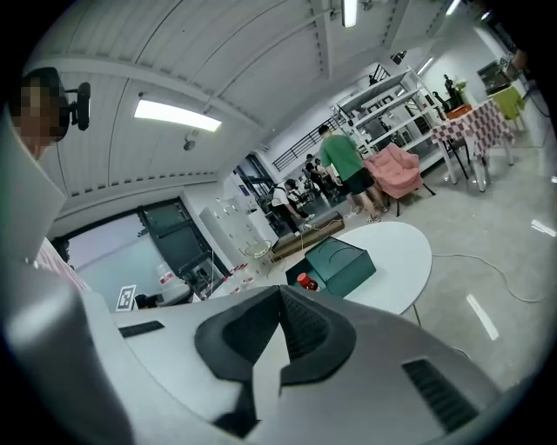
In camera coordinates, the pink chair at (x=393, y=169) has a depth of 154 cm.
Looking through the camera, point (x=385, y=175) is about 150 cm away.
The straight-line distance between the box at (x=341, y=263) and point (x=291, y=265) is 220 cm.
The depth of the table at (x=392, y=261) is 31 cm.
